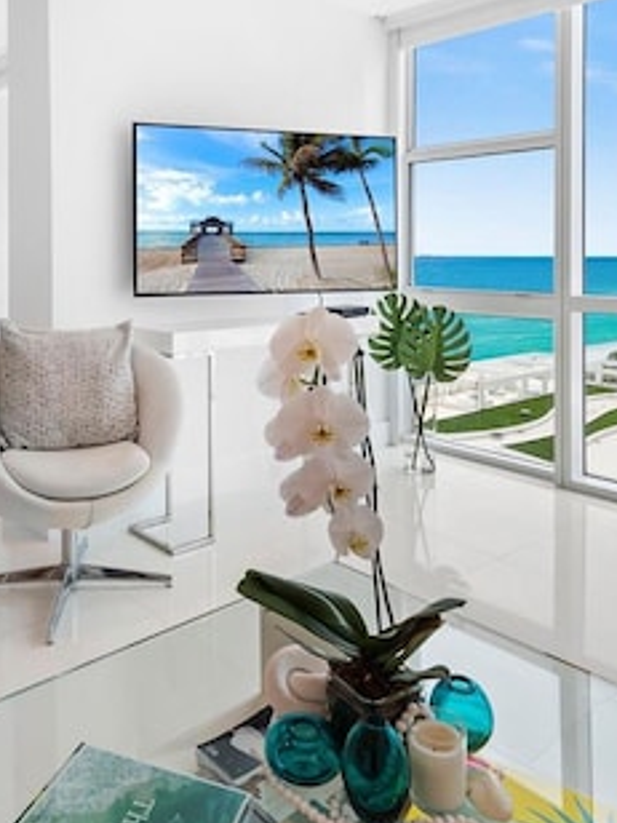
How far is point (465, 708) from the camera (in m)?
1.161
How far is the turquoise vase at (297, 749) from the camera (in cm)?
105.7
